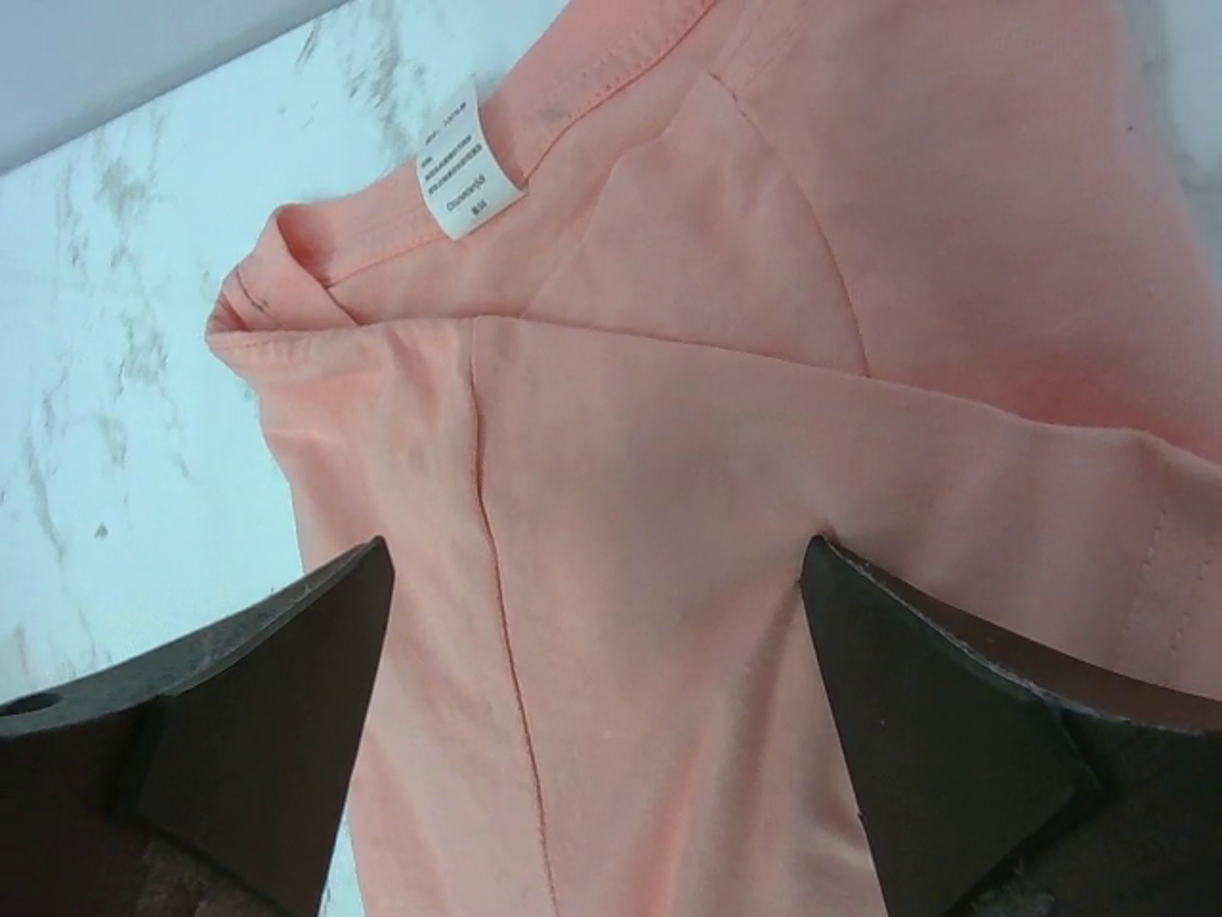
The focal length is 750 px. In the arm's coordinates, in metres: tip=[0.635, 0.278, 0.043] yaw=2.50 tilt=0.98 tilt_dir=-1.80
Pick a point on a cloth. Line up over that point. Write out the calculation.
Cloth: pixel (650, 440)
Where the gripper would land: (638, 554)
Error right in the image ≈ 0.004 m
Error up in the image ≈ 0.025 m
Image right, in the arm's axes = (cos(yaw), sin(yaw)) = (cos(2.50), sin(2.50)) = (-0.801, 0.598)
Image up, in the arm's axes = (-sin(yaw), cos(yaw)) = (-0.598, -0.801)
Move = error right × image right + error up × image up = 0.004 × (-0.801, 0.598) + 0.025 × (-0.598, -0.801) = (-0.018, -0.018) m
Goal = tip + move = (0.635, 0.278) + (-0.018, -0.018) = (0.617, 0.260) m
Distance to move = √((-0.018)² + (-0.018)²) = 0.025 m
Lined up to begin with (within 0.02 m)? 0.025 ≥ 0.02, so no
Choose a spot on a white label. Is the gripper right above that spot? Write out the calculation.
White label: pixel (470, 176)
Where the gripper would land: (638, 554)
Error right in the image ≈ -0.045 m
Error up in the image ≈ 0.091 m
Image right, in the arm's axes = (cos(yaw), sin(yaw)) = (cos(2.50), sin(2.50)) = (-0.801, 0.598)
Image up, in the arm's axes = (-sin(yaw), cos(yaw)) = (-0.598, -0.801)
Move = error right × image right + error up × image up = -0.045 × (-0.801, 0.598) + 0.091 × (-0.598, -0.801) = (-0.018, -0.100) m
Goal = tip + move = (0.635, 0.278) + (-0.018, -0.100) = (0.617, 0.178) m
Distance to move = √((-0.018)² + (-0.100)²) = 0.102 m
Lined up (within 0.02 m)? 0.102 ≥ 0.02, so no
